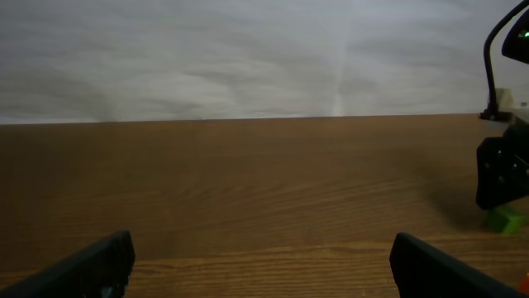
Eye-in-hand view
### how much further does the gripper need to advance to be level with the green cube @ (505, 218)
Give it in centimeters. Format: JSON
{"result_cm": 20.9}

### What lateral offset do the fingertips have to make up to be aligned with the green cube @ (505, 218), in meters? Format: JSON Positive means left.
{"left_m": -0.297}

